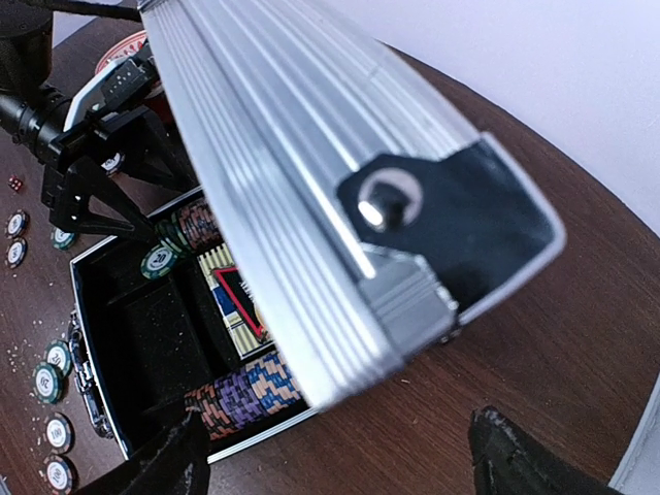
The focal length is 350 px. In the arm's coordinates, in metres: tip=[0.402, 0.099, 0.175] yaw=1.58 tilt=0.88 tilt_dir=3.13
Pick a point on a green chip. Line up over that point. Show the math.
Green chip: at (159, 262)
Spot straight below the gripper: (336, 418)
Offset right in the picture ~ -0.146 m
Offset up in the picture ~ 0.115 m
Picture right, in the arm's axes = (cos(yaw), sin(yaw)) = (cos(1.58), sin(1.58)) = (-0.009, 1.000)
Picture up, in the arm's axes = (-sin(yaw), cos(yaw)) = (-1.000, -0.009)
Move = offset right * picture right + offset up * picture up = -0.146 * (-0.009, 1.000) + 0.115 * (-1.000, -0.009) = (-0.114, -0.147) m
New position = tip + move = (0.402, 0.099) + (-0.114, -0.147) = (0.288, -0.048) m
Length of the move = sqrt((-0.114)**2 + (-0.147)**2) = 0.186 m
Lined up before the move (within 0.02 m)? 0.186 >= 0.02, so no
